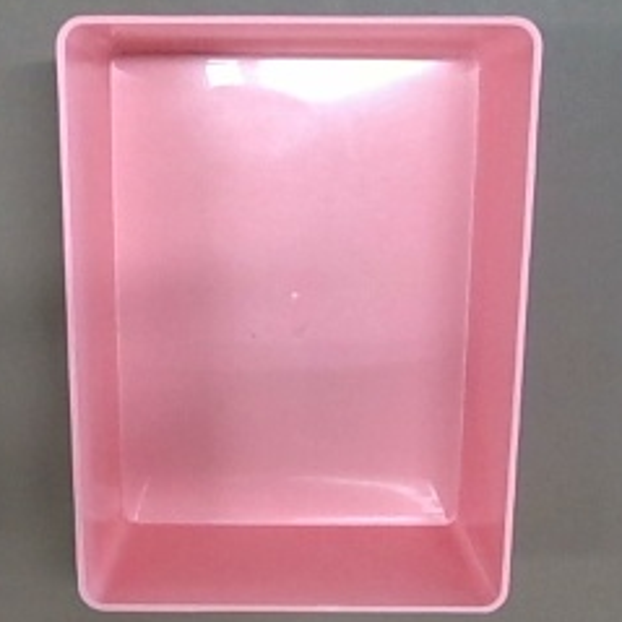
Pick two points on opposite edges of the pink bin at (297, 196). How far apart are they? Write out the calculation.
True span ≈ 24.8 cm
Edges: (69, 312), (525, 316)
Span in the image = sqrt((525 - 69)^2 + (316 - 312)^2) = 456 px
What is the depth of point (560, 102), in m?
0.597
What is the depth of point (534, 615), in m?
0.676
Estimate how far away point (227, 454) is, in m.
0.655
